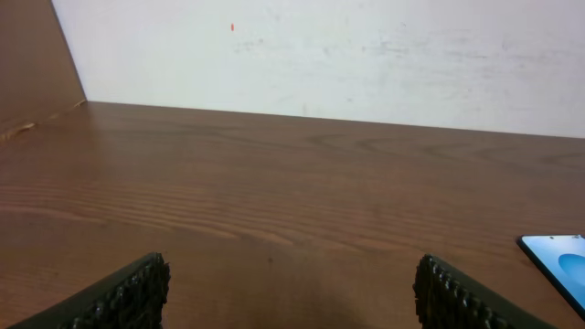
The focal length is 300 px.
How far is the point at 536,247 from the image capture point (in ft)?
1.035

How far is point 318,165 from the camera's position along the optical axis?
454 mm

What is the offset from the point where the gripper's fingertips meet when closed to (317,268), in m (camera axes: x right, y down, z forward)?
(0.023, 0.069, 0.198)

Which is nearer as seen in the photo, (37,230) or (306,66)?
(37,230)

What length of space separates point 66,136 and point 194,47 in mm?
275

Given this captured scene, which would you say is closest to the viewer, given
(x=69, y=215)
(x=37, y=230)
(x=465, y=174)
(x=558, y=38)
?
(x=37, y=230)

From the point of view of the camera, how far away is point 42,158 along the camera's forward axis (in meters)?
0.447

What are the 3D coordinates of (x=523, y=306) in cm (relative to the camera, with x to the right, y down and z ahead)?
(20.5, 12.7, 26.4)

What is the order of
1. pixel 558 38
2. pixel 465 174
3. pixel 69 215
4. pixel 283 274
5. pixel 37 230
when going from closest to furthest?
pixel 283 274 → pixel 37 230 → pixel 69 215 → pixel 465 174 → pixel 558 38

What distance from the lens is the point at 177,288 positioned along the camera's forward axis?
26.9 centimetres

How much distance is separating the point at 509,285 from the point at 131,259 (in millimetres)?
371

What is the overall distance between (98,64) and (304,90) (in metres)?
0.432

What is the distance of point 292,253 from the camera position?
308mm

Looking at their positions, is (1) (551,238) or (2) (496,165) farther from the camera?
(2) (496,165)

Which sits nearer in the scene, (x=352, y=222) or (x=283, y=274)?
(x=283, y=274)

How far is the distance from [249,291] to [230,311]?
2.3cm

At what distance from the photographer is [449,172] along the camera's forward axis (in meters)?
0.451

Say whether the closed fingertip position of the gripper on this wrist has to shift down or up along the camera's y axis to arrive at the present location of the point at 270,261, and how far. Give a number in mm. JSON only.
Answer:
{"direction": "down", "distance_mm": 64}

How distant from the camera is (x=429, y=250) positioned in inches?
12.48

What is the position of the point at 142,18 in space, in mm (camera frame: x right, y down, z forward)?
(-287, -275, 553)

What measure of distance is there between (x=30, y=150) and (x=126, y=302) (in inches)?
21.61

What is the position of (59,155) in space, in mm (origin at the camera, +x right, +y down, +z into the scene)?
(-365, -14, 456)

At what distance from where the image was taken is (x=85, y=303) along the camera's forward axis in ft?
0.201

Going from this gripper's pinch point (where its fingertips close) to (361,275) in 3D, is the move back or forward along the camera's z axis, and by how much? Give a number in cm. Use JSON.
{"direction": "forward", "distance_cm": 19.2}

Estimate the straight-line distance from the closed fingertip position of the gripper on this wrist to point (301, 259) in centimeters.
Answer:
21.7

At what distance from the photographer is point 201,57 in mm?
577

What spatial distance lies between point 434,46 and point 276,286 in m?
0.483
